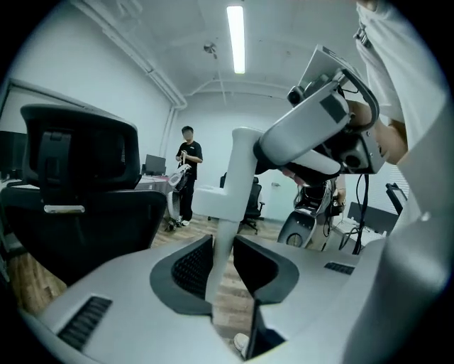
Operator: Distance of the point at <145, 171> from camera < 4 ft?
Robot: no
Operator: Distance from camera: which is greater, the point at <230, 150> or the point at <215, 230>?
Robot: the point at <230, 150>
Operator: How far is the point at <259, 204> to the point at <230, 150>?
Robot: 5.2 ft
